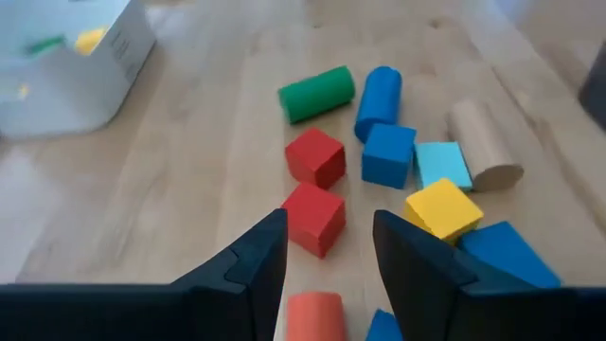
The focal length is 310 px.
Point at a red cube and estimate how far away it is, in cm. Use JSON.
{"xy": [312, 218], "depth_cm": 17.5}
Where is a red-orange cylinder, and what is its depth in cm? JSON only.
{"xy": [314, 317], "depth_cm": 14.5}
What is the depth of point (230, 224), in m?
0.213
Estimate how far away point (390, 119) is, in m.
0.219
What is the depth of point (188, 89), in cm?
31.8
